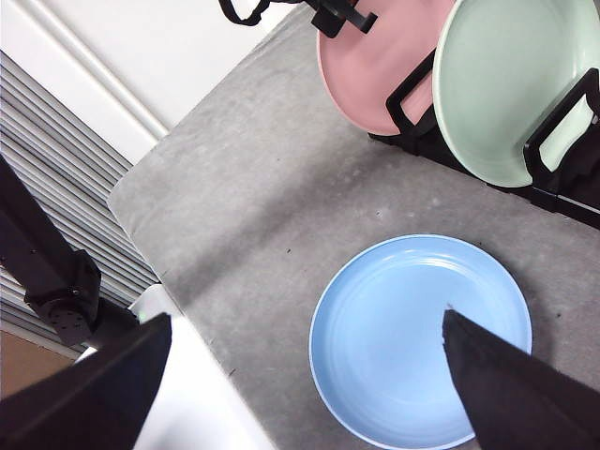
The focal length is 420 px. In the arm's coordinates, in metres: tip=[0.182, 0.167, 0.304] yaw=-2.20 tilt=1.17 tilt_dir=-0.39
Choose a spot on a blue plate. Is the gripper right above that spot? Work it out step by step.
Blue plate: at (403, 348)
Spot straight below the gripper: below the image
Error right in the image ~ -0.044 m
Error up in the image ~ 0.116 m
Image right, in the arm's axes = (cos(yaw), sin(yaw)) = (cos(-2.20), sin(-2.20)) = (-0.589, -0.808)
Image up, in the arm's axes = (-sin(yaw), cos(yaw)) = (0.808, -0.589)
Move = error right * image right + error up * image up = -0.044 * (-0.589, -0.808) + 0.116 * (0.808, -0.589) = (0.120, -0.033) m
Target = tip + move = (0.182, 0.167) + (0.120, -0.033) = (0.302, 0.134) m
Distance to move = sqrt(0.120**2 + (-0.033)**2) = 0.124 m
Lined up (within 0.02 m)? 0.124 >= 0.02, so no
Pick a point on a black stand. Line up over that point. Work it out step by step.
Black stand: at (56, 282)
Spot straight below the gripper: below the image
Error right in the image ~ -0.376 m
Error up in the image ~ 0.201 m
Image right, in the arm's axes = (cos(yaw), sin(yaw)) = (cos(-2.20), sin(-2.20)) = (-0.589, -0.808)
Image up, in the arm's axes = (-sin(yaw), cos(yaw)) = (0.808, -0.589)
Move = error right * image right + error up * image up = -0.376 * (-0.589, -0.808) + 0.201 * (0.808, -0.589) = (0.384, 0.185) m
Target = tip + move = (0.182, 0.167) + (0.384, 0.185) = (0.566, 0.352) m
Distance to move = sqrt(0.384**2 + 0.185**2) = 0.426 m
Lined up already (within 0.02 m)? 0.426 >= 0.02, so no
